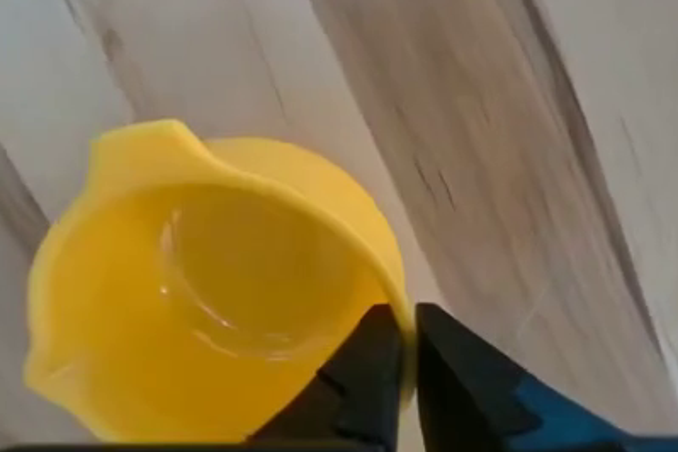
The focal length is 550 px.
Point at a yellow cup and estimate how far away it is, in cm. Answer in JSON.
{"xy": [216, 264], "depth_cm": 13.7}
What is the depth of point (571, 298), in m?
0.135
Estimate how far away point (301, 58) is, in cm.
12.4
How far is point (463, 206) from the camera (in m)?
0.130
